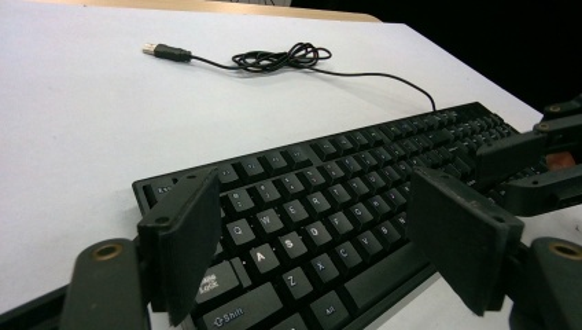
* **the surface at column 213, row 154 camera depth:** 22.5 centimetres
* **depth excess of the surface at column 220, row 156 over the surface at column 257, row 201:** 4.3 centimetres
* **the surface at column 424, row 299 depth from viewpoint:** 19.1 centimetres
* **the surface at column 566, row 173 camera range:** 15.6 centimetres
